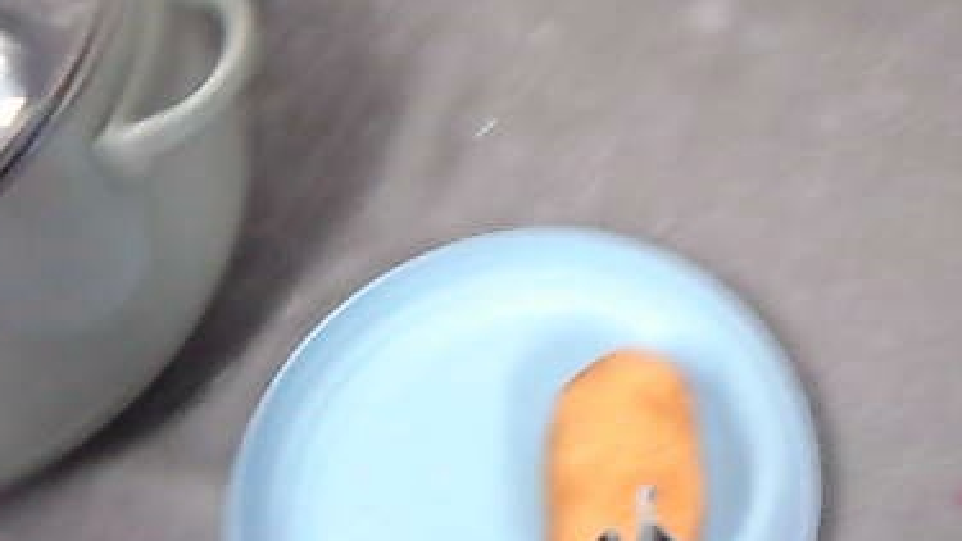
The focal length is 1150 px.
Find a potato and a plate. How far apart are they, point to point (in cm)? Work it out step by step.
Potato: at (622, 452), depth ≈ 36.2 cm
Plate: at (414, 470), depth ≈ 42.0 cm
Gap across the image ≈ 7.7 cm
Depth gap = 42.0 - 36.2 = 5.8 cm
Distance = √(gap across the image² + depth gap²) = √(7.7² + 5.8²) = 9.6 cm
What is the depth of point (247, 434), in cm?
40.4
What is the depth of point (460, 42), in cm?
52.1
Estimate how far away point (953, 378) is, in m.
0.433
